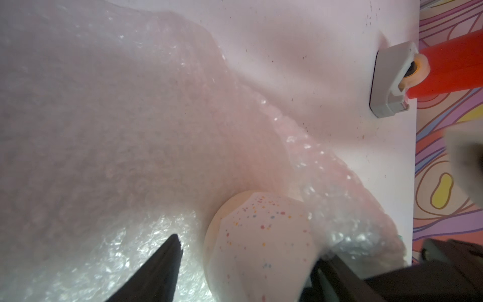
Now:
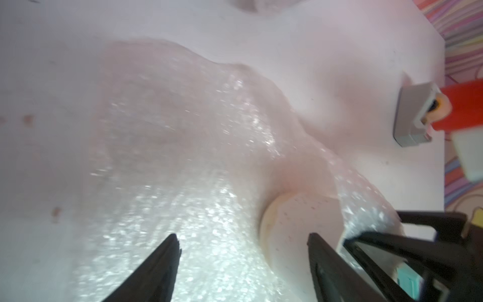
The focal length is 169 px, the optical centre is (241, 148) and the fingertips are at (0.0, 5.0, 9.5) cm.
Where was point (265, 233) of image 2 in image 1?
[205, 258]
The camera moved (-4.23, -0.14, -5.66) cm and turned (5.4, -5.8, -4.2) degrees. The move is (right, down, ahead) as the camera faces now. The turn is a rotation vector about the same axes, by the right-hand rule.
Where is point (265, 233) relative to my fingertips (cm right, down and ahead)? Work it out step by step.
Match in image 1: (205, 258)
Lens distortion: small
Without the rotation = (205, 258) rotated by (-5.4, 5.8, 4.2) degrees = (212, 277)
Parallax in x = 212 - 265 = -53 px
Pixels from centre = 212 - 241 = -29 px
Depth = (focal length * move right - pixels from centre * move ahead) / parallax = (169 * (-4.23) - (-29) * (-5.66)) / (-53) = (-714.87 - 164.14) / (-53) = -879.01 / (-53) = 16.6 cm
Right of the camera: about 2.3 cm
Down from the camera: about 7.8 cm
Offset = (right, down, depth) - fingertips = (2.3, 7.8, 16.6) - (0.0, 5.0, 9.5) = (2.3, 2.8, 7.1) cm
Would the fingertips close on that exact spot? no
